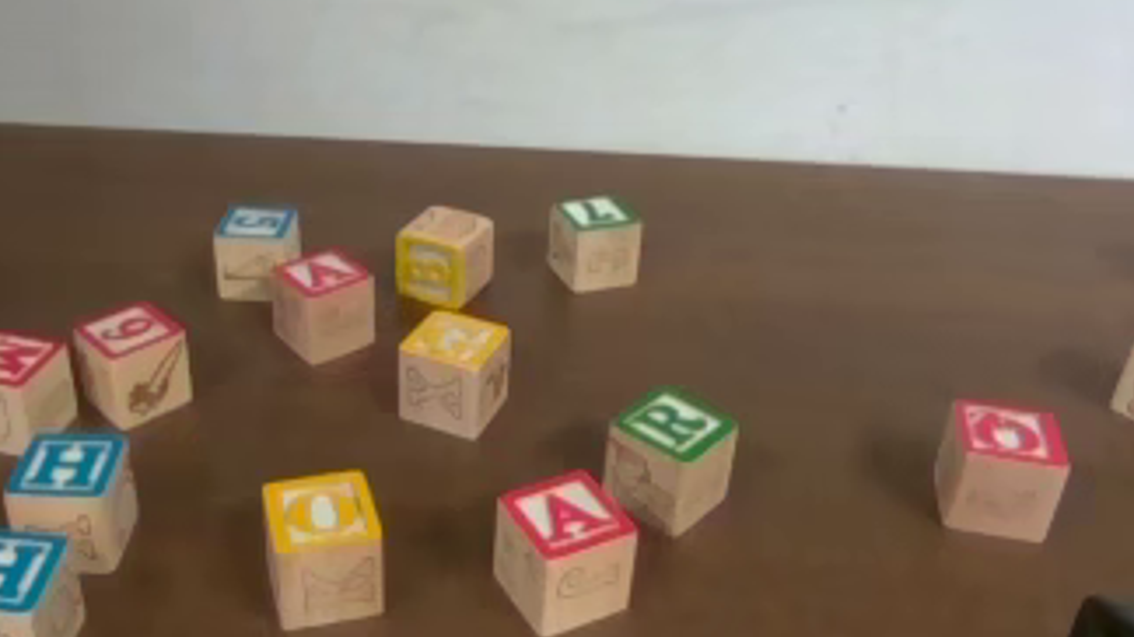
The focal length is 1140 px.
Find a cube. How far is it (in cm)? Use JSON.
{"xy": [568, 537], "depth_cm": 31.4}
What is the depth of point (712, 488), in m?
0.360
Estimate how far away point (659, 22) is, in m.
0.584
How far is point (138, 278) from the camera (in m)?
0.497
